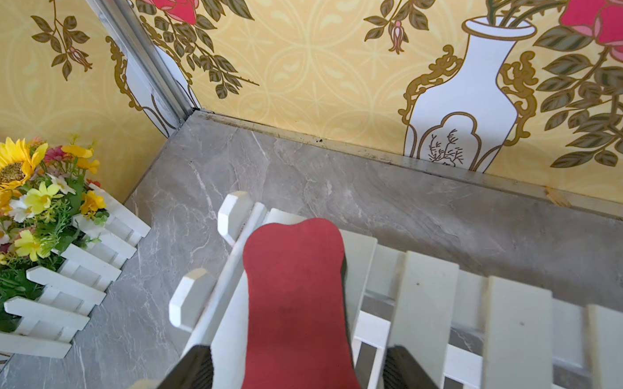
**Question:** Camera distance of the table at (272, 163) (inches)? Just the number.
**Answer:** 20.0

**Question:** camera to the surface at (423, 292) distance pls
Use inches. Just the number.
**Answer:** 4.6

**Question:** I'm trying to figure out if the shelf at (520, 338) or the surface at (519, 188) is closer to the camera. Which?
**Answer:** shelf at (520, 338)

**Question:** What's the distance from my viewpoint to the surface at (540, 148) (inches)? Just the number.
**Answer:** 16.0

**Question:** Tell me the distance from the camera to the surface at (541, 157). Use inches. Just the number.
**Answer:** 16.3

